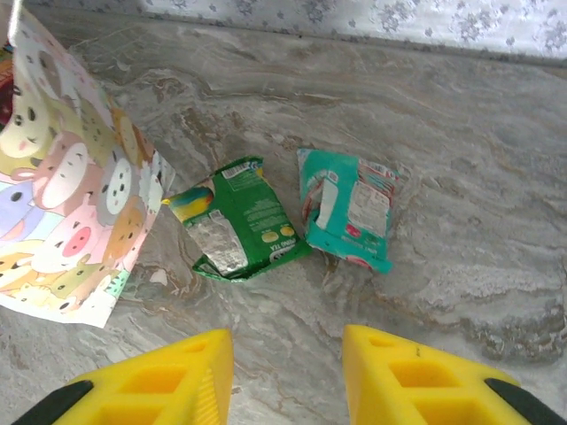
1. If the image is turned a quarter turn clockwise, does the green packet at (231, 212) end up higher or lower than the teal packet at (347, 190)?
Higher
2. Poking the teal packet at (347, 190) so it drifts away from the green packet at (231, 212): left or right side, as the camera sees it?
Left
